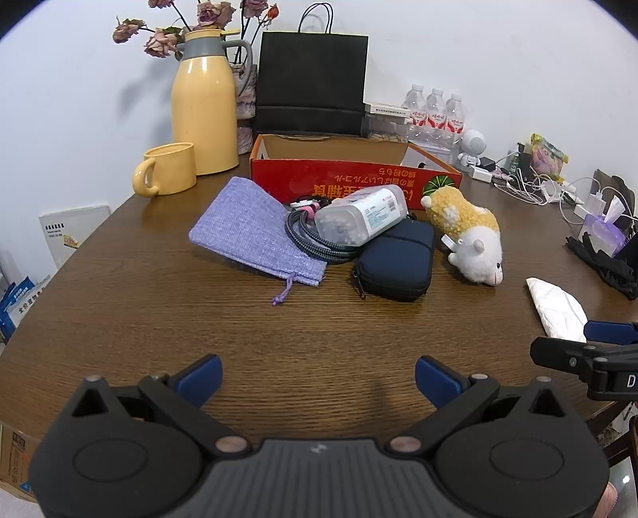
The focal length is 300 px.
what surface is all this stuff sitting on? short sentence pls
The items are on a dark brown wood-grain table with a curved edge.

If I'm looking through this camera, how far away is the yellow-white plush alpaca located at (467,231), in cm? A rough figure will do.
30 cm

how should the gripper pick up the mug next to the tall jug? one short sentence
Grip it by its handle or across the body and keep it upright, without bumping the jug beside it.

What's the range from the camera to the red open cardboard box located at (359,179), in cm? A rough figure will do.
40 cm

Give the 3D distance separating the red open cardboard box located at (359,179) and the navy zip case located at (399,259). (in cm) A rough figure will do.
18 cm

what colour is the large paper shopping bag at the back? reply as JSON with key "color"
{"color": "black"}

